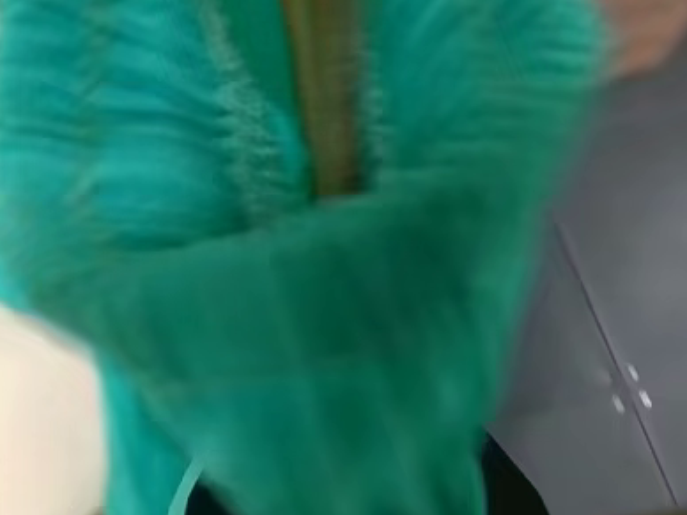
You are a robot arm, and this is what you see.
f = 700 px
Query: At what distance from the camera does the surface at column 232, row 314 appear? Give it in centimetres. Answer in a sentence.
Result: From the viewpoint of this photo, the surface at column 232, row 314 is 6.7 centimetres away.
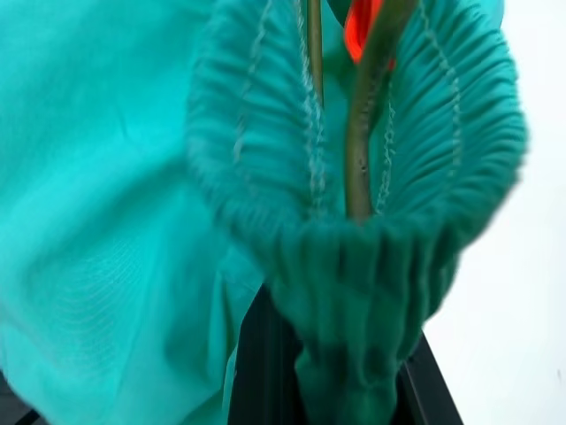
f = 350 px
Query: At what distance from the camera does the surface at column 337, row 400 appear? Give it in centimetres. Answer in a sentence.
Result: From the viewpoint of this photo, the surface at column 337, row 400 is 6.0 centimetres away.
